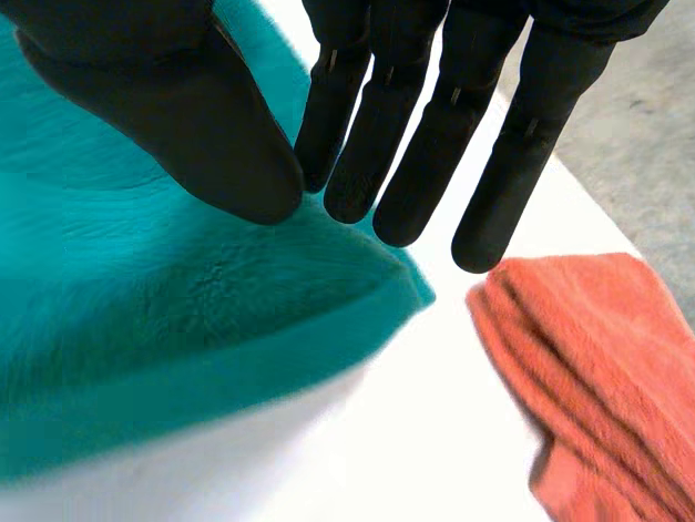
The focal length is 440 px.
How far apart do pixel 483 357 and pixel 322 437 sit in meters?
0.123

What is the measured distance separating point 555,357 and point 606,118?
40.6 centimetres

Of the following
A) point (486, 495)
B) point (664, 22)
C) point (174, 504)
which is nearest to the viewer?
point (174, 504)

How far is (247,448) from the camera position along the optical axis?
0.184m

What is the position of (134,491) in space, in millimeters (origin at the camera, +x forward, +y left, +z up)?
(161, 79, -86)

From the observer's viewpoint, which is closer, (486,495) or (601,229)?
(486,495)

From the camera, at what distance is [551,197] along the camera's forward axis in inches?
19.20

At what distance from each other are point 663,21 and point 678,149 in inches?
5.51

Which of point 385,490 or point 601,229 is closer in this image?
point 385,490

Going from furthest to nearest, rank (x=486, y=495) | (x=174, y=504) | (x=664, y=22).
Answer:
1. (x=664, y=22)
2. (x=486, y=495)
3. (x=174, y=504)

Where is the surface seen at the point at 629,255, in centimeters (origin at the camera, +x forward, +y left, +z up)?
(36.9, -23.8, 0.5)

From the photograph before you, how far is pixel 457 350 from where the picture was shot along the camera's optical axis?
0.269m

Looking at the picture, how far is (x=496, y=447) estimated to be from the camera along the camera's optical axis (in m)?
0.244

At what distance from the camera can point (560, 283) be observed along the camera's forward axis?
0.956ft

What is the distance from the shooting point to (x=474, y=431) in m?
0.243

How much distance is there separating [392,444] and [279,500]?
61mm

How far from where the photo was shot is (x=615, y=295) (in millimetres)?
327

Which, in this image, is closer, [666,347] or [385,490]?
[385,490]

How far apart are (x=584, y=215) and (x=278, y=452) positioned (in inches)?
18.84

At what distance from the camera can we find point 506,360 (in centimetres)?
27.5

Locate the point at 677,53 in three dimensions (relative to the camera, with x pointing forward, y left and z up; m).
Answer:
(0.473, -0.358, 0.225)

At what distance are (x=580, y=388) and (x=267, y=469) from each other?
0.185 meters

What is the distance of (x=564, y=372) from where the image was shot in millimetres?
262
